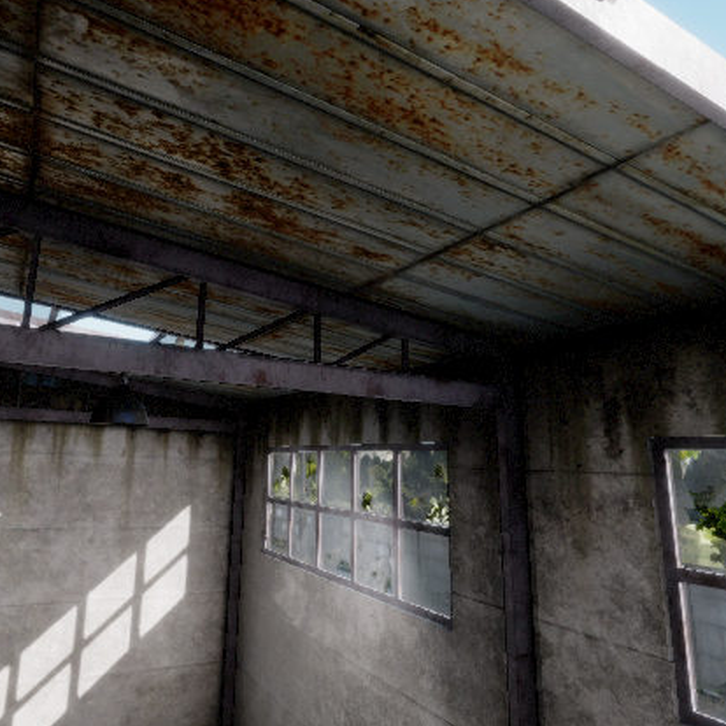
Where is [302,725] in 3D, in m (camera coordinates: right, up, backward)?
(-1.03, -5.78, -9.20)

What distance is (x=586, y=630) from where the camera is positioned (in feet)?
17.5

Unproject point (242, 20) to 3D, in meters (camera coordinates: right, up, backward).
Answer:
(-0.49, 1.39, -2.16)

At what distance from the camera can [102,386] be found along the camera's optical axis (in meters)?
11.0

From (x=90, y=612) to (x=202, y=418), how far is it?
14.2 ft

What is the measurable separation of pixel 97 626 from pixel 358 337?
838cm

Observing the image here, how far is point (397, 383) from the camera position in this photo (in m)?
5.34

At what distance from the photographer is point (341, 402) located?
9.22m

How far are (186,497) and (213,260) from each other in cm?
855

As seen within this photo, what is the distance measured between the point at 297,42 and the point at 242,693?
39.9 feet

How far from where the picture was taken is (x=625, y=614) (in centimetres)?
505

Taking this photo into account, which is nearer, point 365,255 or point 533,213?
point 533,213

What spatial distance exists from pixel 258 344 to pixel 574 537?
4176mm

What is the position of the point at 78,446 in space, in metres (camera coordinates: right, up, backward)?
(-5.74, -1.66, -10.67)

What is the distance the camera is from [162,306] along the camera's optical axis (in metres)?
6.02

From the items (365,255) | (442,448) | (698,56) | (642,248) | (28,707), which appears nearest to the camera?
(698,56)

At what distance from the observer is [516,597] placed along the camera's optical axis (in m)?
5.74

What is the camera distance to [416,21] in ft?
7.06

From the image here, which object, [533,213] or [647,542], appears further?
[647,542]

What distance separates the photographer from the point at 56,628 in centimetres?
1008

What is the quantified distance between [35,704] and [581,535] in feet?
33.1

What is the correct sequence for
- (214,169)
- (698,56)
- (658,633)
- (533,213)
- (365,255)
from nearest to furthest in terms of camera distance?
(698,56), (214,169), (533,213), (365,255), (658,633)

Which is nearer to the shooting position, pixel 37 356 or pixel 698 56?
pixel 698 56
